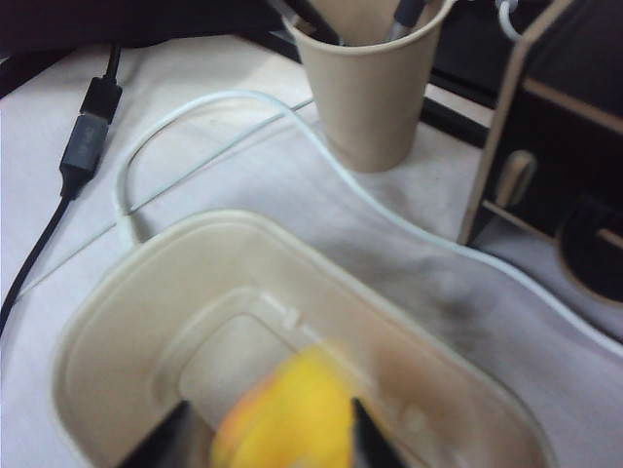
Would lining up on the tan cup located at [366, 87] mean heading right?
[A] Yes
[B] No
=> A
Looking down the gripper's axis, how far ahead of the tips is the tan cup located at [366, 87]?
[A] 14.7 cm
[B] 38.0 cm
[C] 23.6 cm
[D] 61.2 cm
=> A
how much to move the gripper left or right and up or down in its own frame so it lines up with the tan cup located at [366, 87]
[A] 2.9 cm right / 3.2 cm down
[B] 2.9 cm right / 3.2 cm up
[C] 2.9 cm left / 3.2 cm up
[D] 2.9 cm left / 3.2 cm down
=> B
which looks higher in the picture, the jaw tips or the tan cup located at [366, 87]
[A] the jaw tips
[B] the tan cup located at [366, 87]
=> B
